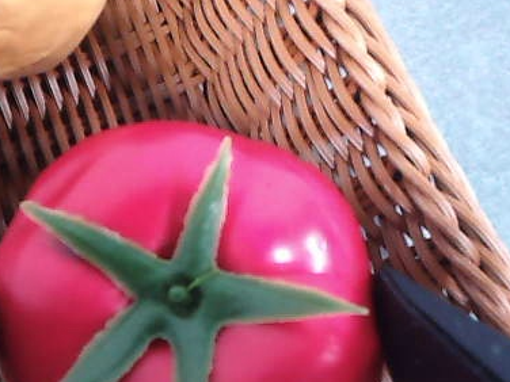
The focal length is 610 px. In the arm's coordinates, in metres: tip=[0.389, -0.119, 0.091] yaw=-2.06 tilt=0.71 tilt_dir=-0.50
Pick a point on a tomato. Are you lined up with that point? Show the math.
Tomato: pixel (190, 289)
Going straight down, the gripper lands at: (191, 287)
Offset right in the picture ≈ 0.000 m
Offset up in the picture ≈ -0.001 m
Picture right, in the arm's axes = (cos(yaw), sin(yaw)) = (cos(-2.06), sin(-2.06)) = (-0.470, -0.883)
Picture up, in the arm's axes = (-sin(yaw), cos(yaw)) = (0.883, -0.470)
Move = offset right × picture right + offset up × picture up = 0.000 × (-0.470, -0.883) + (-0.001) × (0.883, -0.470) = (-0.001, 0.000) m
Target = tip + move = (0.389, -0.119) + (-0.001, 0.000) = (0.388, -0.119) m
Distance to move = √((-0.001)² + 0.000²) = 0.001 m
Lined up (within 0.02 m)? 0.001 < 0.02, so yes
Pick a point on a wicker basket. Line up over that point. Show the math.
Wicker basket: pixel (284, 18)
Going straight down, the gripper lands at: (191, 287)
Offset right in the picture ≈ 0.023 m
Offset up in the picture ≈ 0.067 m
Picture right, in the arm's axes = (cos(yaw), sin(yaw)) = (cos(-2.06), sin(-2.06)) = (-0.470, -0.883)
Picture up, in the arm's axes = (-sin(yaw), cos(yaw)) = (0.883, -0.470)
Move = offset right × picture right + offset up × picture up = 0.023 × (-0.470, -0.883) + 0.067 × (0.883, -0.470) = (0.048, -0.052) m
Target = tip + move = (0.389, -0.119) + (0.048, -0.052) = (0.437, -0.171) m
Distance to move = √(0.048² + (-0.052)²) = 0.071 m
Lined up before moving (within 0.02 m)? 0.071 ≥ 0.02, so no
